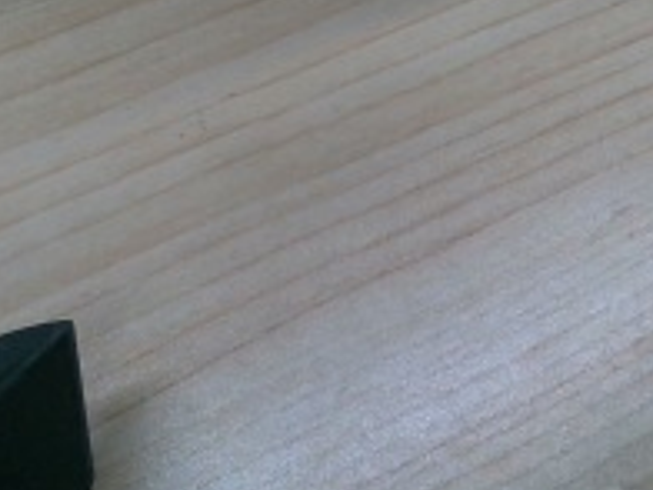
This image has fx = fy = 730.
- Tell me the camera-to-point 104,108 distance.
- 13.5 cm
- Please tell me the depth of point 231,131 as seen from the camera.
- 13.2 cm
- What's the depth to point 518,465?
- 10.3 cm
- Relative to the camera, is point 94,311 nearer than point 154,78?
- yes
